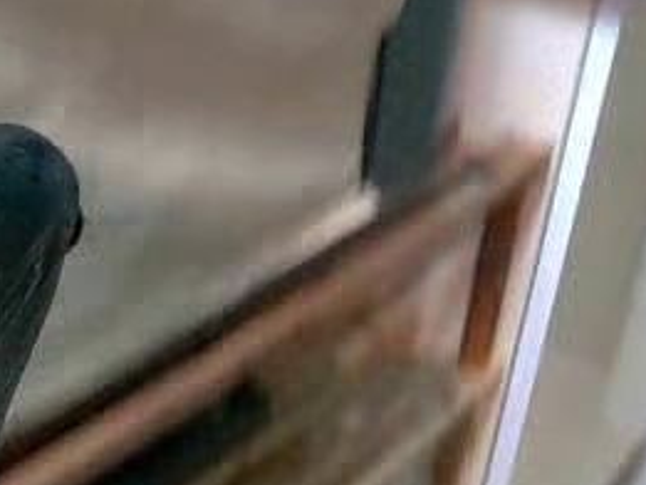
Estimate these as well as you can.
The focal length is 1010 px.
I'd like the distance from the camera to the surface at (x=228, y=115).
About 39.0 centimeters
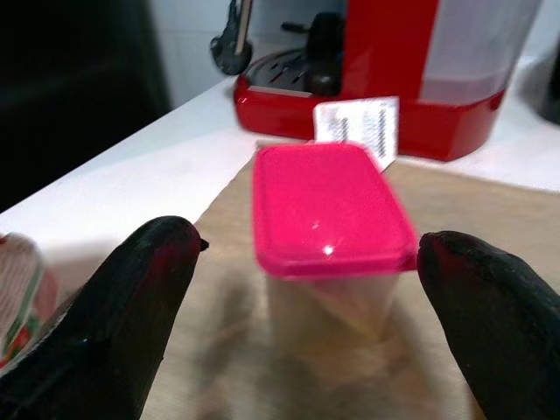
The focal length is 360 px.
I'd like the distance from the camera to the surface at (x=233, y=393).
About 14.0 centimeters
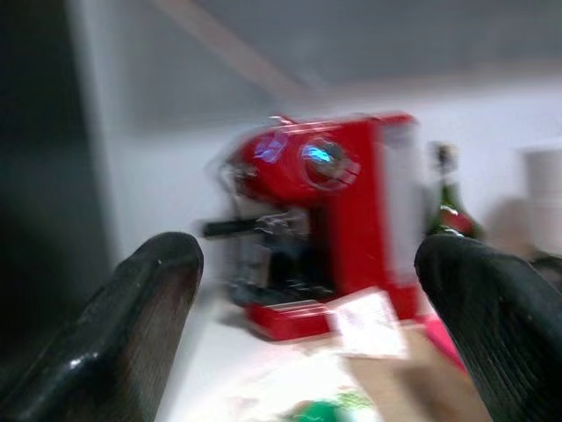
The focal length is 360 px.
I'd like the distance from the camera to the red coffee machine at (x=343, y=221).
About 45.1 centimeters
